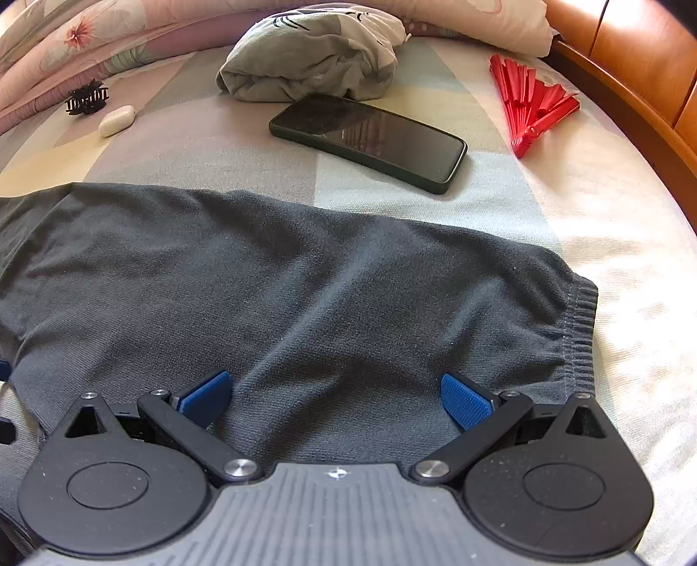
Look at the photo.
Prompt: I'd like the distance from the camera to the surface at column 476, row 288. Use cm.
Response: 16.6

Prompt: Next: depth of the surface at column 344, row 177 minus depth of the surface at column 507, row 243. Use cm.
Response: 4.3

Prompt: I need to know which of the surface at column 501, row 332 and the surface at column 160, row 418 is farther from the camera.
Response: surface at column 501, row 332

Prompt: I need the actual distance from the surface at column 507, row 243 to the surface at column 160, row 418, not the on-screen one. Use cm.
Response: 19.3

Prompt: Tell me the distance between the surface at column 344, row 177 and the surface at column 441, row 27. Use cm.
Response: 46.5

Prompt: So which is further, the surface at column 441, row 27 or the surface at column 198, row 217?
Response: surface at column 441, row 27

